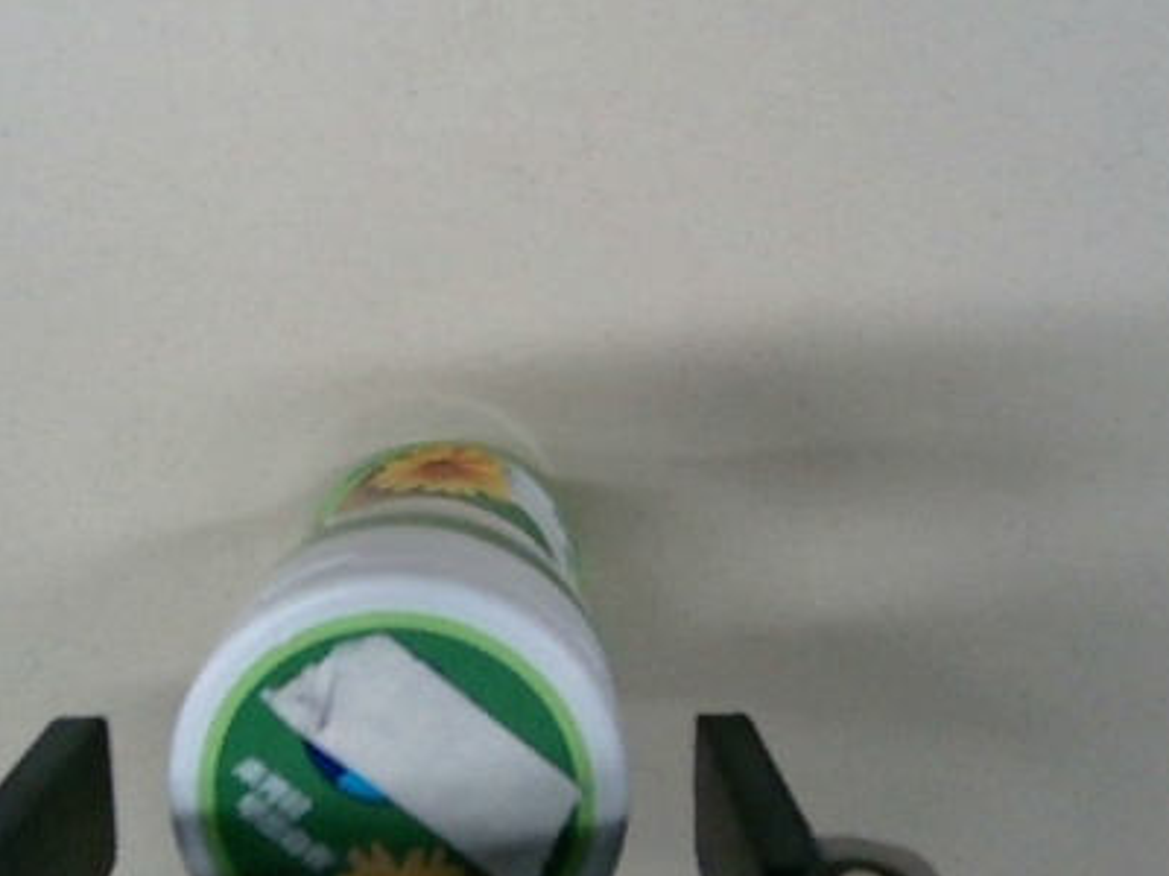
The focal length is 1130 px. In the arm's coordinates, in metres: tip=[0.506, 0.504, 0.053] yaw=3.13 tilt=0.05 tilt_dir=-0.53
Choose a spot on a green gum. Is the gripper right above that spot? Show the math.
Green gum: at (398, 804)
Spot straight below the gripper: (407, 735)
Gap right in the image ~ 0.002 m
Gap up in the image ~ 0.003 m
Image right, in the arm's axes = (cos(yaw), sin(yaw)) = (cos(3.13), sin(3.13)) = (-1.000, 0.012)
Image up, in the arm's axes = (-sin(yaw), cos(yaw)) = (-0.012, -1.000)
Move = gap right * image right + gap up * image up = 0.002 * (-1.000, 0.012) + 0.003 * (-0.012, -1.000) = (-0.002, -0.003) m
Target = tip + move = (0.506, 0.504) + (-0.002, -0.003) = (0.504, 0.501) m
Length of the move = sqrt((-0.002)**2 + (-0.003)**2) = 0.004 m
Lined up (within 0.02 m)? 0.004 < 0.02, so yes
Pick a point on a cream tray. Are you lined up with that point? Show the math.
Cream tray: at (410, 86)
Spot straight below the gripper: (407, 735)
Gap right in the image ~ -0.003 m
Gap up in the image ~ 0.095 m
Image right, in the arm's axes = (cos(yaw), sin(yaw)) = (cos(3.13), sin(3.13)) = (-1.000, 0.012)
Image up, in the arm's axes = (-sin(yaw), cos(yaw)) = (-0.012, -1.000)
Move = gap right * image right + gap up * image up = -0.003 * (-1.000, 0.012) + 0.095 * (-0.012, -1.000) = (0.002, -0.095) m
Target = tip + move = (0.506, 0.504) + (0.002, -0.095) = (0.508, 0.409) m
Length of the move = sqrt(0.002**2 + (-0.095)**2) = 0.095 m
Lined up (within 0.02 m)? 0.095 >= 0.02, so no
